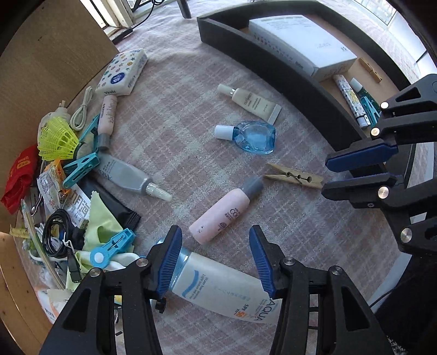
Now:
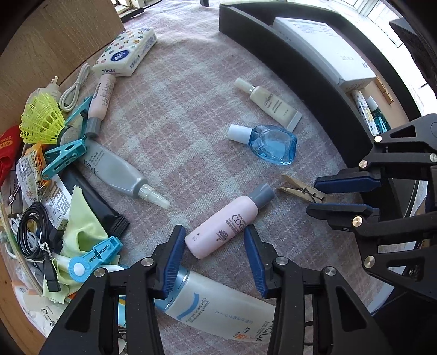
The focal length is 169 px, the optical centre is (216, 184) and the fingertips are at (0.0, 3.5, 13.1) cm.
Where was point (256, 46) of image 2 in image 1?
[235, 51]
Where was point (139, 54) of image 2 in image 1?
[134, 75]
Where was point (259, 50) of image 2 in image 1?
[238, 55]
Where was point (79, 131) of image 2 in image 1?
[92, 146]
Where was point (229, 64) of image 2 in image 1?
[212, 72]
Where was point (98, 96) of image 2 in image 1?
[105, 115]
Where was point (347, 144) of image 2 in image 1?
[330, 128]
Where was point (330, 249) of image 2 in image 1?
[324, 228]
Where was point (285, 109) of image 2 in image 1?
[264, 104]
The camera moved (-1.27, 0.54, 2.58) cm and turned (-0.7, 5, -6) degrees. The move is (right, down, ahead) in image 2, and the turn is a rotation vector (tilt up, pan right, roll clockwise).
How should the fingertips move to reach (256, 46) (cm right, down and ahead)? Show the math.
Same point in image 1: (235, 51)
Lens distortion: too large to triangulate
Depth by eye ≈ 12.4 cm
Right of the camera ≈ 4.1 cm
Down from the camera ≈ -14.0 cm
From the fingertips = (right, down, depth) − fingertips = (4.1, -14.0, 12.4) − (0.0, 3.5, 13.1) = (4.1, -17.5, -0.7) cm
Would closing now pinch that exact spot? no
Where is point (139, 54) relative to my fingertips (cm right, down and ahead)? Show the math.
Same point in image 1: (134, 75)
Lens distortion: too large to triangulate
Depth by eye ≈ 12.9 cm
Right of the camera ≈ -8.5 cm
Down from the camera ≈ -14.2 cm
From the fingertips = (right, down, depth) − fingertips = (-8.5, -14.2, 12.9) − (0.0, 3.5, 13.1) = (-8.5, -17.7, -0.2) cm
Would closing now pinch that exact spot? no
